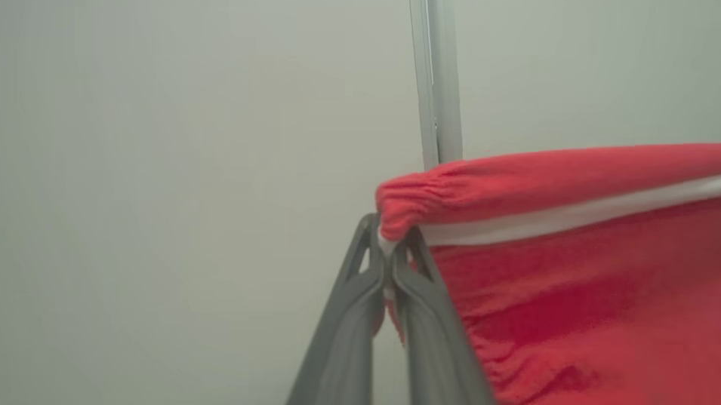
<question>Taking depth into account, what's the distance between the upright post at (435, 38) and the surface at (266, 190)? Tell me briefly.</question>
<answer>It's about 332 mm.</answer>
<question>Is it more than 360 mm from the camera to the upright post at (435, 38)?</question>
<answer>yes</answer>
<question>How far is it from the surface at (269, 98) over to the surface at (361, 13)? Tell me briefly.</question>
<answer>Around 171 mm, point to point.</answer>
<question>How far would I have to move to get from the surface at (219, 156) to the surface at (121, 369) in a straight line? Tell me briefly.</question>
<answer>Looks like 274 mm.</answer>
<question>What's the depth of the surface at (266, 190) in this frame? Tell me briefly.</question>
<answer>It's about 486 mm away.</answer>
<question>Compute the depth of the surface at (269, 98) in camera coordinates. Tell me briefly.</question>
<answer>I'd say 470 mm.</answer>
<question>please estimate depth for the surface at (145, 123)
Tell me briefly.</question>
<answer>About 426 mm from the camera.</answer>
<question>Estimate the distance from the camera to the surface at (219, 156). Tell me briefly.</question>
<answer>460 mm from the camera.</answer>
